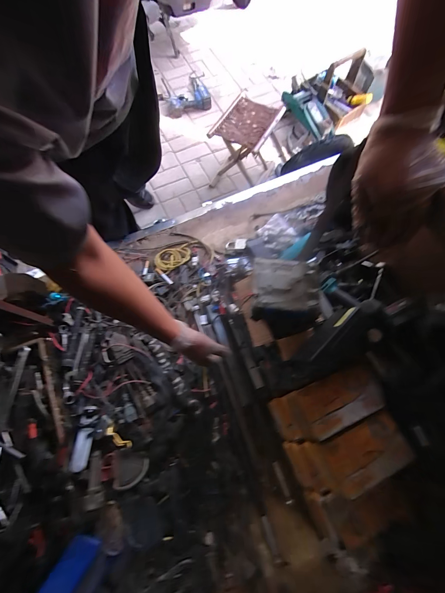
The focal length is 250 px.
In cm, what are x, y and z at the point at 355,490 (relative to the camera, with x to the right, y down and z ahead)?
(24.7, 36.0, 47.1)

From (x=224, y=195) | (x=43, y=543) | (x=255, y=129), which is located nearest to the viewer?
(x=43, y=543)

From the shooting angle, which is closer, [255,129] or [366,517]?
[366,517]

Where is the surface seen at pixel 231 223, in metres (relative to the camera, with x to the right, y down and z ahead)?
(0.030, -0.259, 0.900)

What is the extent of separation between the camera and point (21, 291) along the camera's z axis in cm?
68.6

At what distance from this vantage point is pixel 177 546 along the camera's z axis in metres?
0.58

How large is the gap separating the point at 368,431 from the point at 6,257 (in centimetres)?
143.8

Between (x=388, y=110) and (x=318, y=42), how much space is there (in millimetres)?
1734

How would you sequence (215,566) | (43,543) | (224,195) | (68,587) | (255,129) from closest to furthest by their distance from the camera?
(68,587)
(43,543)
(215,566)
(255,129)
(224,195)

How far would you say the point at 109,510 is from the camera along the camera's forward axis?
563 millimetres

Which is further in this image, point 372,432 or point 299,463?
point 299,463

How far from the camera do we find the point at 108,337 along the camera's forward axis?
28.42 inches

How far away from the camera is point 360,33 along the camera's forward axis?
1.32 metres

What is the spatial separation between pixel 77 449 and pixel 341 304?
0.72m

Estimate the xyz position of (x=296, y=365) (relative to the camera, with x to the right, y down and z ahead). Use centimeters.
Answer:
(15.7, 14.7, 54.2)

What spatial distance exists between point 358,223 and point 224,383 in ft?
1.70

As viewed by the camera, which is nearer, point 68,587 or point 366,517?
point 68,587

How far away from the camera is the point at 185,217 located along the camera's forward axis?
3.032ft

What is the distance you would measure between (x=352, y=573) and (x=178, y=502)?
388 millimetres

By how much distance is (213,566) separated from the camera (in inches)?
22.70

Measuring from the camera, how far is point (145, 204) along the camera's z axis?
1238 mm

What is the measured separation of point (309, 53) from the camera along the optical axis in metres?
1.47

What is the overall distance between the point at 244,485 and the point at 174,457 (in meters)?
0.18
